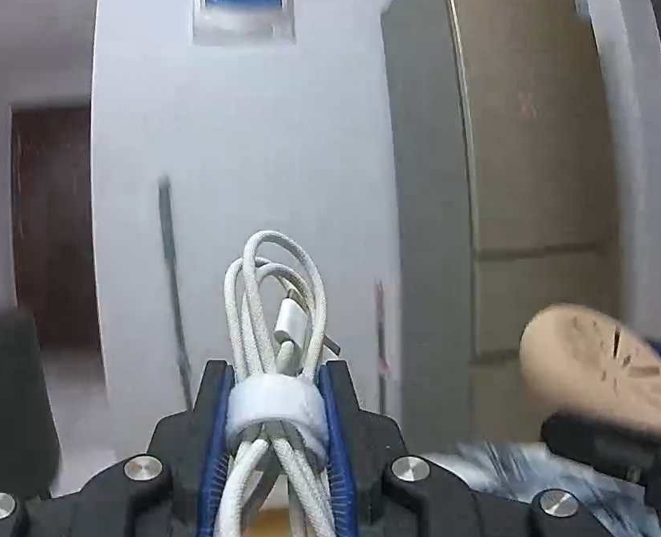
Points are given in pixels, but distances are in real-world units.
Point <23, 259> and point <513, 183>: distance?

The actual distance between point <23, 259> and point <513, 183> is close to 3931 mm.

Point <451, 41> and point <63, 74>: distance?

The actual distance between point <451, 41> and point <63, 74> is close to 3817 mm.

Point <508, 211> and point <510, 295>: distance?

The actual distance between point <508, 211> and point <510, 295> is close to 206 mm.

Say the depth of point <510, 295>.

The estimated depth of point <510, 295> from the camera is 1172 mm.

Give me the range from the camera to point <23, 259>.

The estimated depth of point <23, 259> from the camera is 3605 mm.

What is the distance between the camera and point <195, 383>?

From where the picture was taken, point <195, 383> is about 1467 mm away.

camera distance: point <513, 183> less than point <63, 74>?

yes

